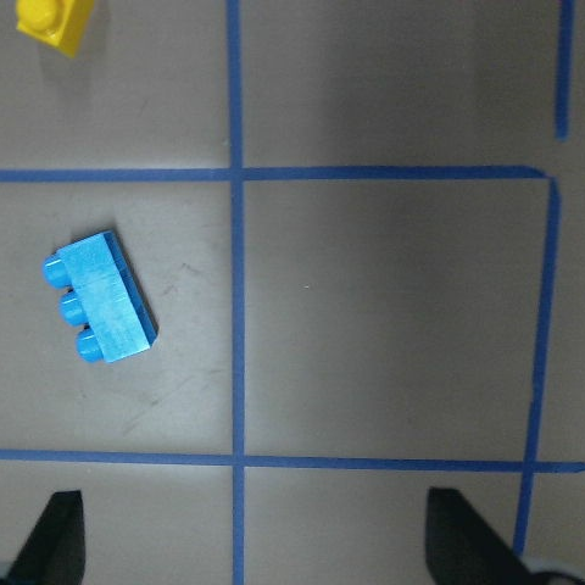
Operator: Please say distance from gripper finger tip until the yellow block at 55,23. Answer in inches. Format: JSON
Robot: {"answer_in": 13.7}
